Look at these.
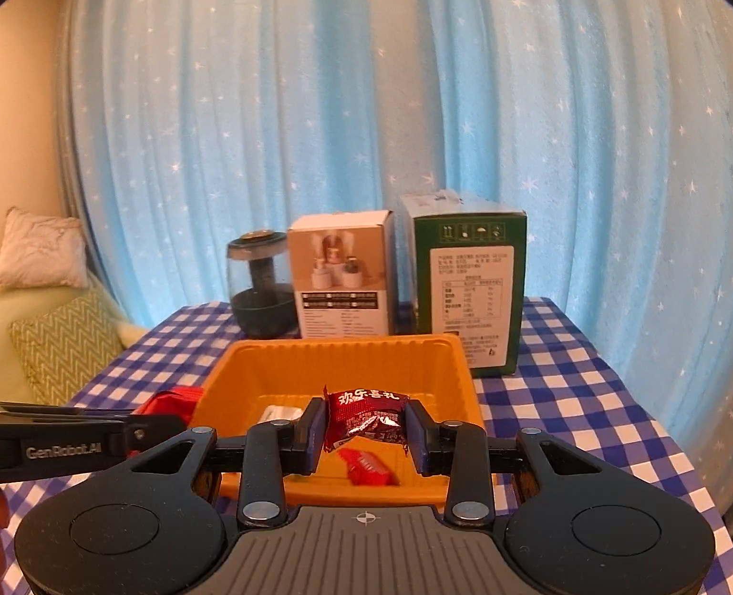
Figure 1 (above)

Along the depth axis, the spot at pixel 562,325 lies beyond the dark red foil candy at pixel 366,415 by 39.5 cm.
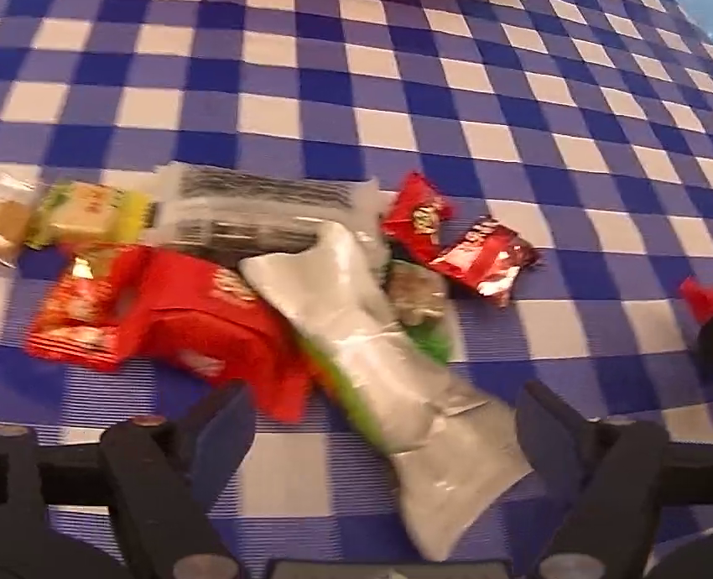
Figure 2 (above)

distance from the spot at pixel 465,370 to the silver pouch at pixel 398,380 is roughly 4.5 cm
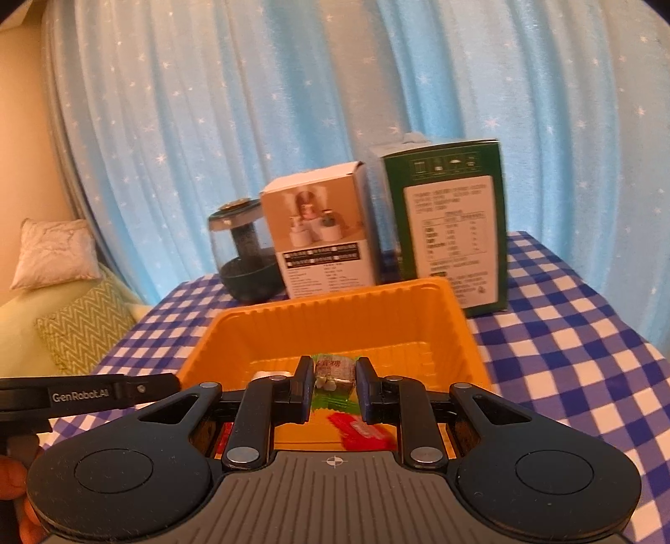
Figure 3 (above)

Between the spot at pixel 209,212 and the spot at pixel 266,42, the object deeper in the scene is the spot at pixel 209,212.
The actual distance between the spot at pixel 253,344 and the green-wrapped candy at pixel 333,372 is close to 25.5 cm.
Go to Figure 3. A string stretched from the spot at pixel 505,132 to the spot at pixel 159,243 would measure 116.8 cm.
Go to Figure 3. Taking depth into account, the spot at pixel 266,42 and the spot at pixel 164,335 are 66.3 cm apart.
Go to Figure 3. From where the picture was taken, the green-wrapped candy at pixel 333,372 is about 13.6 cm away.
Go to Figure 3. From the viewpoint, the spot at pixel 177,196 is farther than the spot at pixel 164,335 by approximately 38.0 cm.
